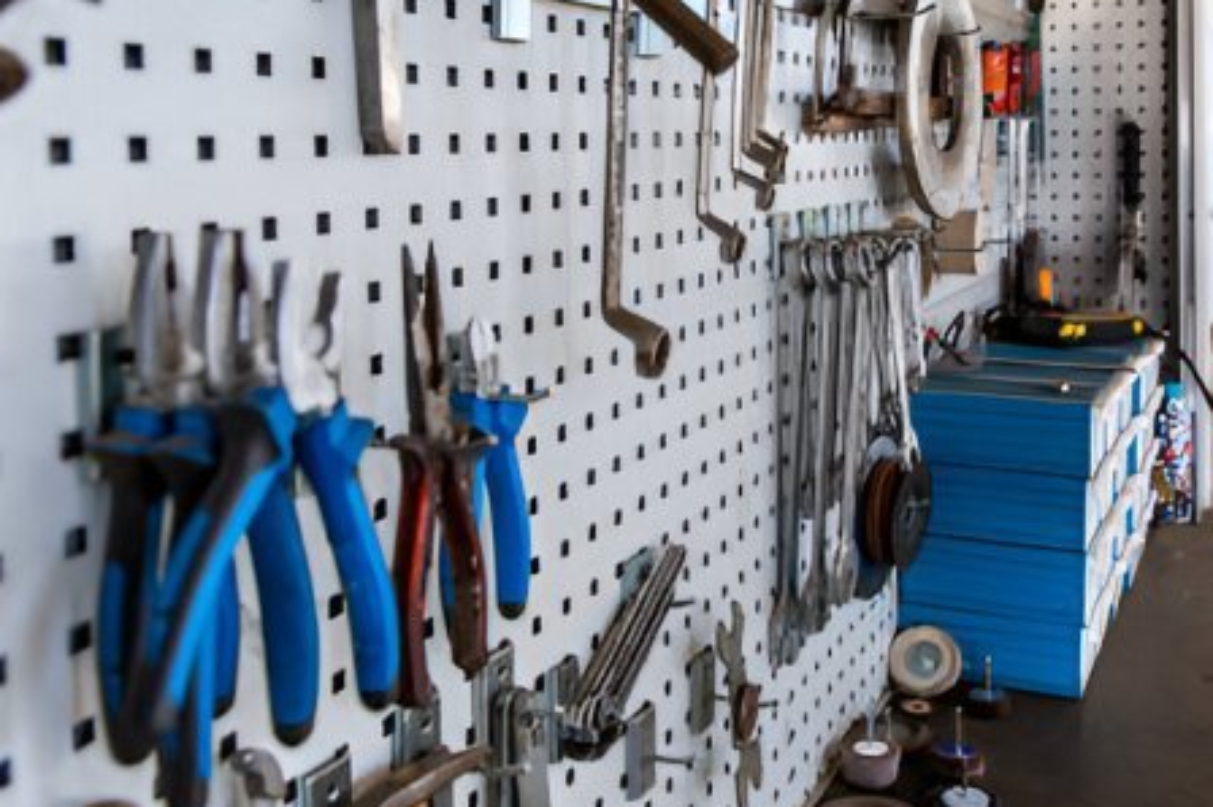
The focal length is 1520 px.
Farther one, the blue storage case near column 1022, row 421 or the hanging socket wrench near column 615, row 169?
The blue storage case.

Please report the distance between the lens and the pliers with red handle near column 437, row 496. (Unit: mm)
Approximately 571 millimeters.

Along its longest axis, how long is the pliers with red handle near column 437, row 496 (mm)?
Approximately 173 millimeters.

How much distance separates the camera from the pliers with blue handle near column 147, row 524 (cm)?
Approximately 48.9 centimeters.

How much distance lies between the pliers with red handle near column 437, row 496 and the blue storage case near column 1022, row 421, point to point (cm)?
Approximately 69.6 centimeters.

